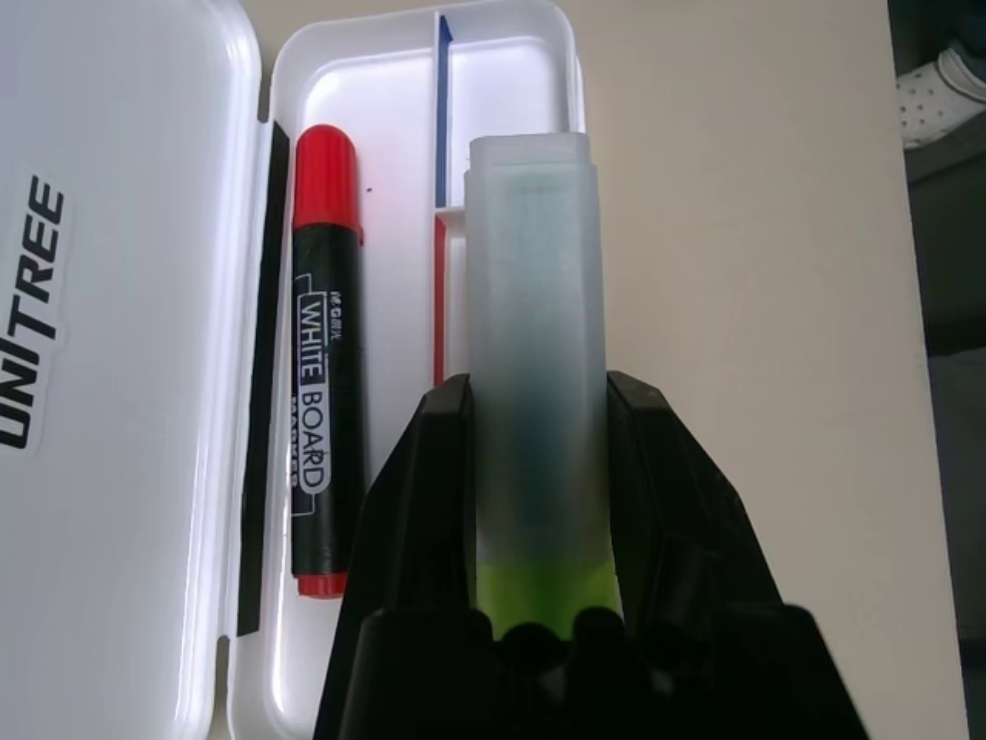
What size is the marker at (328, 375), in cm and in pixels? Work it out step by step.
Real size: about 12.3 cm
Endpoints: (328, 127), (328, 597)
Size in pixels = 597 - 127 = 470 px
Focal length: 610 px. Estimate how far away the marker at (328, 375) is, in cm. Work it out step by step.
Depth = focal length * real size / size in pixels = 610 * 12.3 / 470 = 16.0 cm
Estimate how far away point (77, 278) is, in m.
0.126
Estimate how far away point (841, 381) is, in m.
0.145
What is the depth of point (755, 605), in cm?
6.6
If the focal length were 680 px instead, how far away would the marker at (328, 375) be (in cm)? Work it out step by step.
Depth = focal length * real size / size in pixels = 680 * 12.3 / 470 = 17.8 cm
